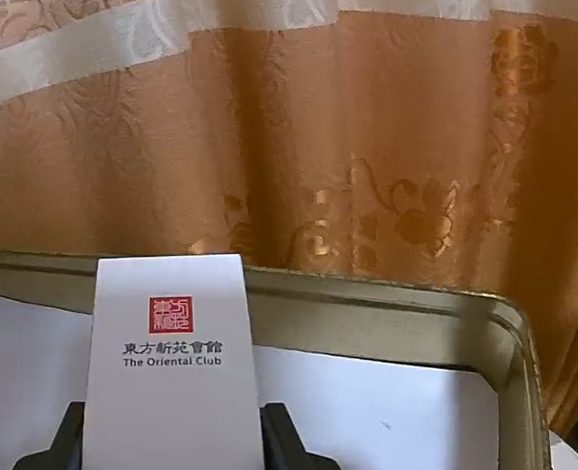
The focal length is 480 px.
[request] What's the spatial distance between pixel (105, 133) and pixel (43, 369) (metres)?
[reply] I'd say 0.144 m.
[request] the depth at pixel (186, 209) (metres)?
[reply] It's 0.287 m away.
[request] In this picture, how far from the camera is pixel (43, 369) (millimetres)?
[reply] About 196 mm.
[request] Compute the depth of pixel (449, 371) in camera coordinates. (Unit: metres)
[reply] About 0.184 m.
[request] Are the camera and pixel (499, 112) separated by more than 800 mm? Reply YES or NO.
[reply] NO.
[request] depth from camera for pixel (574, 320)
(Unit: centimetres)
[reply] I'd say 49.5 cm.
